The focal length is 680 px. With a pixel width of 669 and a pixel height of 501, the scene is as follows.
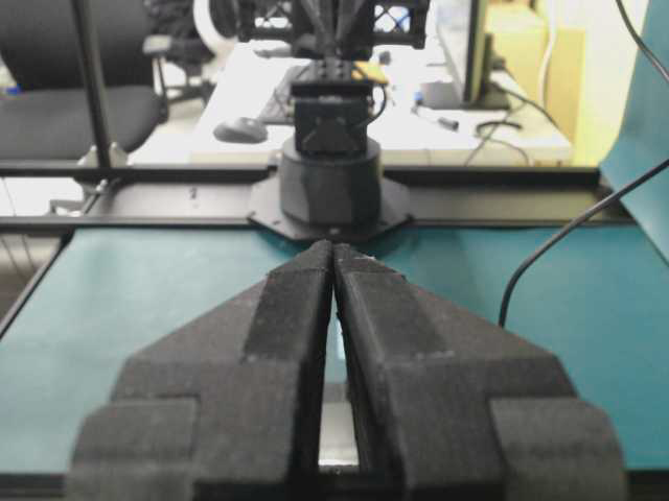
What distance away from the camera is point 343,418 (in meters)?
0.509

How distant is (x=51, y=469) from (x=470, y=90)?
991 millimetres

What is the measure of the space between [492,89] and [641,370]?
0.952 metres

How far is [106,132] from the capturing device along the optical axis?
3.039 ft

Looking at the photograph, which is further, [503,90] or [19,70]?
[19,70]

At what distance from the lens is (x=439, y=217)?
870mm

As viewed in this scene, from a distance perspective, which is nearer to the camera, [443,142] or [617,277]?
[617,277]

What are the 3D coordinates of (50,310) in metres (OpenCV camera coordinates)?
(-0.277, 0.051, 0.671)

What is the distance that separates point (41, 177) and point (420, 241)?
543 mm

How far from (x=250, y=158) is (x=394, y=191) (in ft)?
1.022

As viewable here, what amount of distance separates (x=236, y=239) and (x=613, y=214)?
490mm

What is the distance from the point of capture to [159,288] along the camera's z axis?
711 millimetres

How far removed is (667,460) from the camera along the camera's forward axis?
1.694 ft

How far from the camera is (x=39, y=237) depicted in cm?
82.4

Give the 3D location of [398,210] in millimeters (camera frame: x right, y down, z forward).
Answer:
(84, -60, 843)

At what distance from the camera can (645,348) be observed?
637mm

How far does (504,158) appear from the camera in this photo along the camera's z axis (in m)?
1.120

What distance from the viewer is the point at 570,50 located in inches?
69.46

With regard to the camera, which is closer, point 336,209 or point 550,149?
point 336,209

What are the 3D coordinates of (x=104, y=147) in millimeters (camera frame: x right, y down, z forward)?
(-312, -153, 934)

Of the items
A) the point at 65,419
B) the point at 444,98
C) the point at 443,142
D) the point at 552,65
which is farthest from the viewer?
the point at 552,65

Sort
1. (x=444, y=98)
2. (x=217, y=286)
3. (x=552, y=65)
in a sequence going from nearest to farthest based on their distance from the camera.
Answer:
(x=217, y=286)
(x=444, y=98)
(x=552, y=65)

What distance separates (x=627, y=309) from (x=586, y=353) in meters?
0.101
